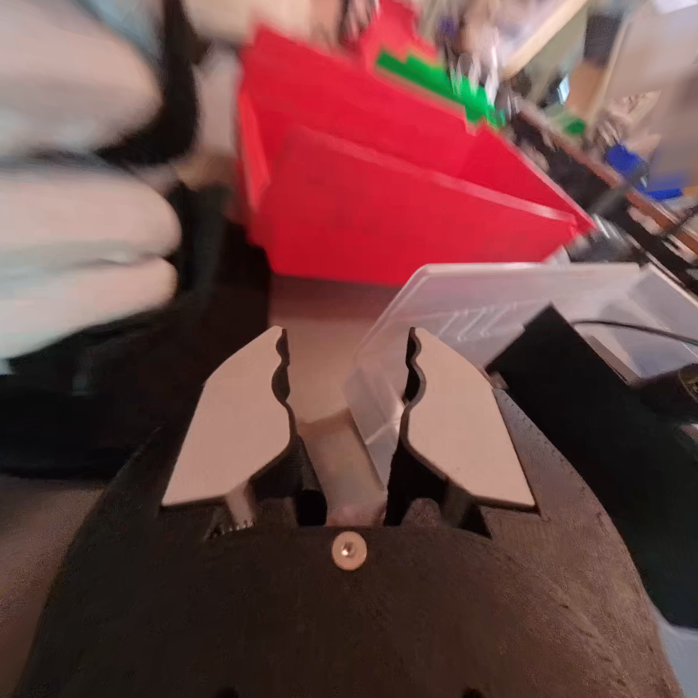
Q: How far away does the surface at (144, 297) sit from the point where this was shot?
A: 77 mm
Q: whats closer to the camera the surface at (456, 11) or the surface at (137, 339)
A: the surface at (137, 339)
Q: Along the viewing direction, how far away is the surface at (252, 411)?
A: 82 mm
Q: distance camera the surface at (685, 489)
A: 161 mm
